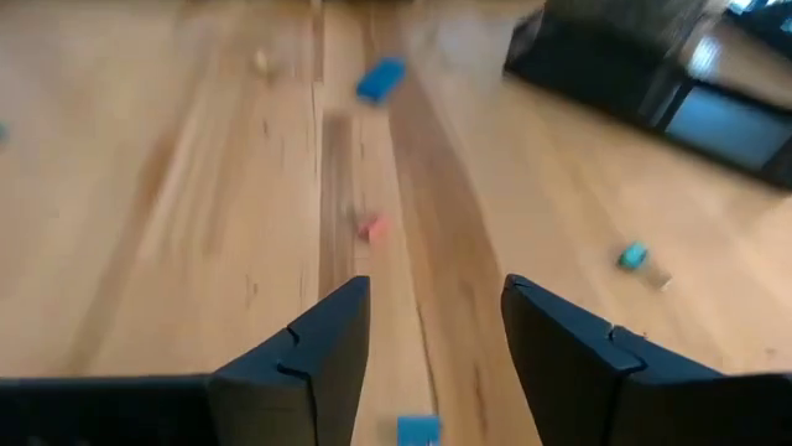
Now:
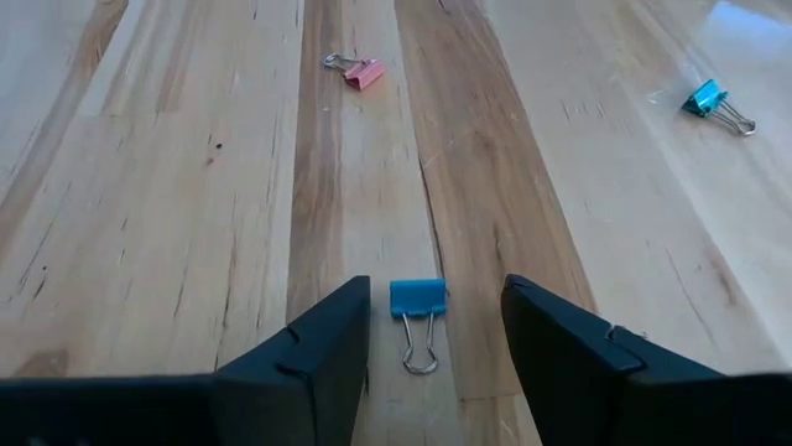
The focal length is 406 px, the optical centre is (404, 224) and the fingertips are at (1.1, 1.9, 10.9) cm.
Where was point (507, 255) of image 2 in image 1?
[484, 390]
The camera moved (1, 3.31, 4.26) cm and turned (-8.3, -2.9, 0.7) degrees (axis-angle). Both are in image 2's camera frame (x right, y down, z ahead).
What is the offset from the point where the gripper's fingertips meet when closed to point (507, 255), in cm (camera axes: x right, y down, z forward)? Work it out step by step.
In image 1: (484, 390)
Lens distortion: small
Without the rotation = (484, 390) rotated by (8.3, 2.9, -0.7) degrees = (503, 325)
Disparity in y = 325 - 255 = 70 px
Pixels from centre = 325 - 224 = 101 px
Depth = (focal length * move down - pixels from centre * move ahead) / disparity = (406 * 3.31 - 101 * 4.26) / 70 = (1343.86 - 430.26) / 70 = 913.6 / 70 = 13.1 cm
Right of the camera = (x - centre x) * depth / focal length = (507 - 404) * 13.1 / 406 = 3.3 cm
Down from the camera = (y - centre y) * depth / focal length = (255 - 224) * 13.1 / 406 = 1.0 cm
Offset = (right, down, depth) - fingertips = (3.3, 1.0, 13.1) - (1.1, 1.9, 10.9) = (2.2, -0.9, 2.2) cm
Would the fingertips close on that exact spot? no
